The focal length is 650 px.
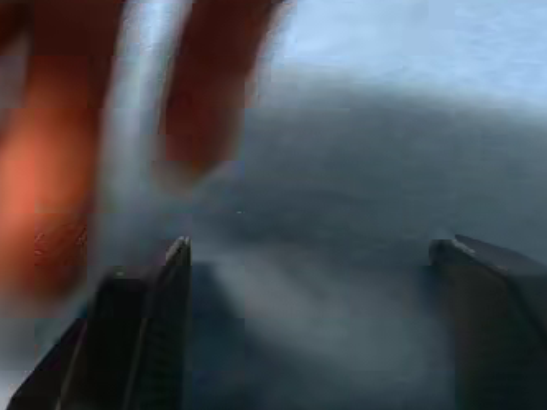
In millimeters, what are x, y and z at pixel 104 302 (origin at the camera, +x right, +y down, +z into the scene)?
(-19, 11, 74)

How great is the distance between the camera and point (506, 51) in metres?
0.16

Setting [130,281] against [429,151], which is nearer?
[130,281]

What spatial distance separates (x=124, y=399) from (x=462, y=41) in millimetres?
136

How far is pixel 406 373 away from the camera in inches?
3.95

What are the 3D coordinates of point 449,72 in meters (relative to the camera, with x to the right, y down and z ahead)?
(0.043, -0.032, 0.160)

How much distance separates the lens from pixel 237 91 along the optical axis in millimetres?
100

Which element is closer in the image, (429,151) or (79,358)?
(79,358)

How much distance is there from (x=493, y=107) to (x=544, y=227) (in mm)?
37

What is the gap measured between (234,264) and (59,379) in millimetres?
53

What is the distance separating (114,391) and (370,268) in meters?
0.06

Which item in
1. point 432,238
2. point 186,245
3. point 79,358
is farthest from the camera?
point 432,238

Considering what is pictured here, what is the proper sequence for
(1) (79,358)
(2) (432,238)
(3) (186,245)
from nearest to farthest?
(1) (79,358) → (3) (186,245) → (2) (432,238)

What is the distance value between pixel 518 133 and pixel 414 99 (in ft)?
0.08

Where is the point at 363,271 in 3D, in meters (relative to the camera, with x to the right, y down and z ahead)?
(0.016, 0.012, 0.115)

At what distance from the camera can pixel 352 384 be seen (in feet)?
0.33

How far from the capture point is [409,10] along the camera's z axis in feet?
0.58

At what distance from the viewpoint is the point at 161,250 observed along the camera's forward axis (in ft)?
0.39

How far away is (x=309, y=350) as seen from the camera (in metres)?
0.10

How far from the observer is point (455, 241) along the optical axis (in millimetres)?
97

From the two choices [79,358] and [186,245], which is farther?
[186,245]

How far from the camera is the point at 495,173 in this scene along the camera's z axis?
0.14m

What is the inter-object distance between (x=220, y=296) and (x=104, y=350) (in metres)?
0.04
